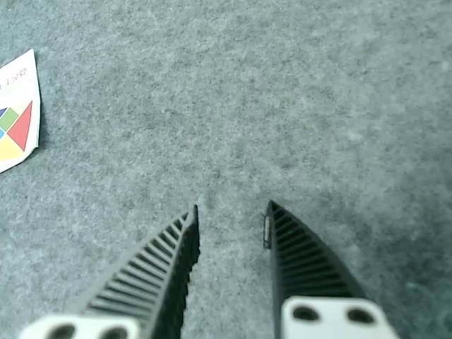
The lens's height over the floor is one hundred sixty-four millimetres.
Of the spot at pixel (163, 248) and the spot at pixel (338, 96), the spot at pixel (163, 248) is higher.
